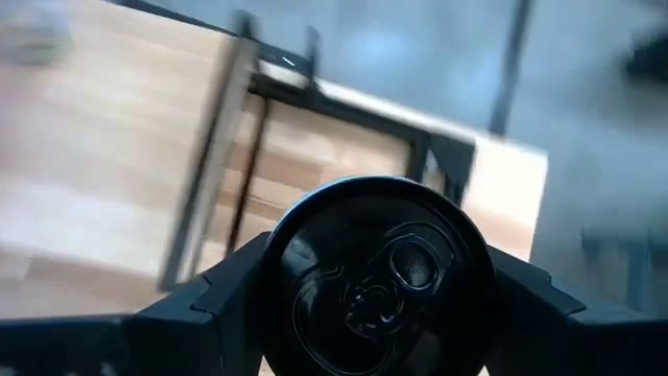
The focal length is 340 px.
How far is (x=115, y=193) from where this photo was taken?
9.79 inches

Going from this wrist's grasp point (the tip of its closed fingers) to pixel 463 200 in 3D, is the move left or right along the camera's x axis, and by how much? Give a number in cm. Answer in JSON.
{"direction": "right", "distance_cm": 14.5}

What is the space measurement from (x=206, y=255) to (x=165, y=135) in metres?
0.18

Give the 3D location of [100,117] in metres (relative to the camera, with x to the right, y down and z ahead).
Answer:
(-0.181, -0.053, 0.253)

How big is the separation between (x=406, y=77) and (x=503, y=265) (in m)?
1.45

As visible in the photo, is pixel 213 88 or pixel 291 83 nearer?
pixel 213 88

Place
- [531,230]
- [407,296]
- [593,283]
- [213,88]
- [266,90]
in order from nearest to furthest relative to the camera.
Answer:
[407,296]
[213,88]
[266,90]
[531,230]
[593,283]

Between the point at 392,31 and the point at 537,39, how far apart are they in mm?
682

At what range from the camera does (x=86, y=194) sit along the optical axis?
0.807ft

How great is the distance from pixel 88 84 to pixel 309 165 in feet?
0.76

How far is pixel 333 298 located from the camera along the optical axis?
78mm

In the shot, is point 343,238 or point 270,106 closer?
point 343,238

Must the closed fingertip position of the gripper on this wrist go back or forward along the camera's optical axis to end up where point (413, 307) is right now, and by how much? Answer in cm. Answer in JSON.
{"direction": "back", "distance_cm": 3.2}

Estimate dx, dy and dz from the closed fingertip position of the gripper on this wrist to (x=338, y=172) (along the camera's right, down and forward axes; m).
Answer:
(-0.012, -0.037, 0.313)

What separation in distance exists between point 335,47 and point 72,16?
1.23m

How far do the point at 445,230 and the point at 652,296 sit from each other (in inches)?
76.60

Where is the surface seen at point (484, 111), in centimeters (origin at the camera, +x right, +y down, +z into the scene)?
(62.9, -33.2, 145.9)

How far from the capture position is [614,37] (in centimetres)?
158.2

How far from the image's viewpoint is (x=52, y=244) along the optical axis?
0.788 ft

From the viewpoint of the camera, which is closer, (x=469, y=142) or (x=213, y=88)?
(x=213, y=88)

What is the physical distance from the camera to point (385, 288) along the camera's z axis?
78 mm

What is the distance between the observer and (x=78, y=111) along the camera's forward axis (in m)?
0.25

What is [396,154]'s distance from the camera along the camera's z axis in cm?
43.3

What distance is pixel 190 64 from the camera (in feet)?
0.87

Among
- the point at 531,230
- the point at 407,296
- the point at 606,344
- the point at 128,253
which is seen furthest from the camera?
the point at 531,230

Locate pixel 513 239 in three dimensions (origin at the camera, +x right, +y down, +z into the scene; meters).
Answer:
(0.225, 0.067, 0.436)

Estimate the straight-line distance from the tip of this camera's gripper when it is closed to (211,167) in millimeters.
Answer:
189
